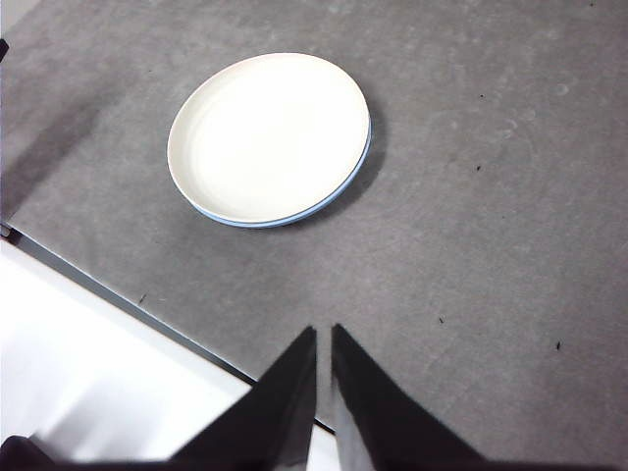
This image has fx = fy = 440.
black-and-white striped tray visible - no
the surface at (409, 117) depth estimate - 44.6 cm
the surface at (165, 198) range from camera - 46.5 cm
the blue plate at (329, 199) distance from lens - 39.6 cm
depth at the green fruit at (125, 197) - no green fruit in this image
